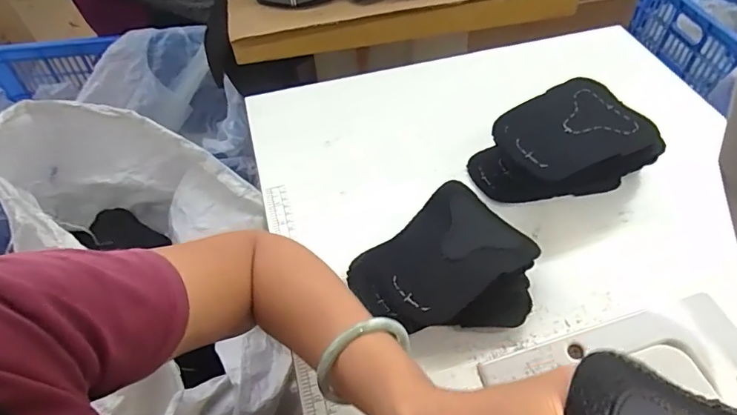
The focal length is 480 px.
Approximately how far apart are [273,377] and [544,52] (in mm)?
523

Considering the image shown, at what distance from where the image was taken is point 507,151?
0.460 m

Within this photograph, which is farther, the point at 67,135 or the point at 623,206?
the point at 67,135

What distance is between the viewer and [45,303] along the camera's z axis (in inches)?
8.63

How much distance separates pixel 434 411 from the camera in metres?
0.224

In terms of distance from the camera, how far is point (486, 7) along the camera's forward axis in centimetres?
73.3

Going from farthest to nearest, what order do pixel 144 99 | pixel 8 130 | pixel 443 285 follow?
1. pixel 144 99
2. pixel 8 130
3. pixel 443 285

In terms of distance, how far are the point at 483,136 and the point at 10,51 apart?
3.383 feet

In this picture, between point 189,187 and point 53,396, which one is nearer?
point 53,396

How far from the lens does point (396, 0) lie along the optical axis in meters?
0.716

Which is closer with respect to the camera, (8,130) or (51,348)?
(51,348)

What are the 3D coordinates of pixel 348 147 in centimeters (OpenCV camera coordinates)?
(-2.3, -7.0, 56.0)

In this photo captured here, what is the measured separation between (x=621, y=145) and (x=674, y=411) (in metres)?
0.306

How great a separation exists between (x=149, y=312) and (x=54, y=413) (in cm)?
7.2

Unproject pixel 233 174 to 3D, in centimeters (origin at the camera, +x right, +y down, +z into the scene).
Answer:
(-19.6, -4.8, 70.2)

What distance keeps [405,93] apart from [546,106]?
0.518ft

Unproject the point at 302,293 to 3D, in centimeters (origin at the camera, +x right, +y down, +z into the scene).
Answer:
(-4.5, 5.8, 32.9)

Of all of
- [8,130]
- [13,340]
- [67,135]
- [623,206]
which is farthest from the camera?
[67,135]

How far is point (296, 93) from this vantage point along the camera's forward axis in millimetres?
607

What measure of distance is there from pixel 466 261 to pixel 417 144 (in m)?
0.194

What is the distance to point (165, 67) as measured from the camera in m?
1.085

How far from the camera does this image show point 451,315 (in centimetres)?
39.0

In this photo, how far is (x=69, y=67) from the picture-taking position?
42.28 inches
